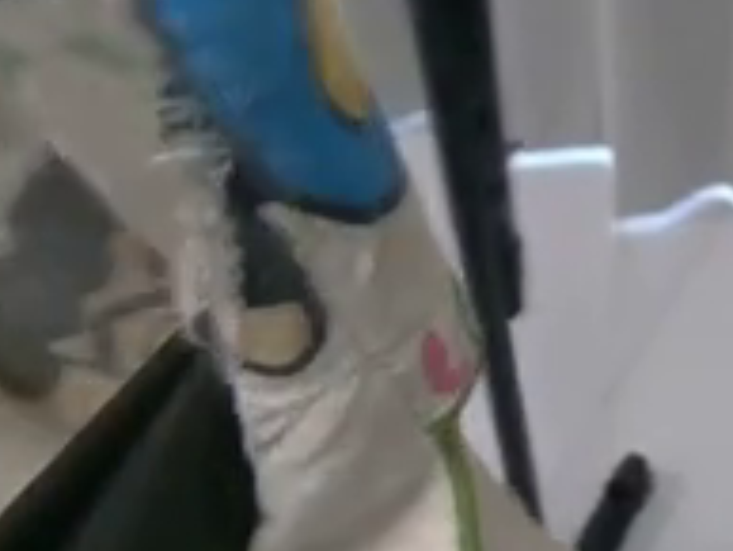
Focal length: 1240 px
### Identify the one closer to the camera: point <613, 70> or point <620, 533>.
point <620, 533>

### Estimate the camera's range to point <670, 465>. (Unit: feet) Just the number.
4.0

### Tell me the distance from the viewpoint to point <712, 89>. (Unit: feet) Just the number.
4.4

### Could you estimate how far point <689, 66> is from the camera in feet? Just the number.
4.4

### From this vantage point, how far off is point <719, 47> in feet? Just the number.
4.3

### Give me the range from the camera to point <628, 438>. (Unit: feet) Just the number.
4.1

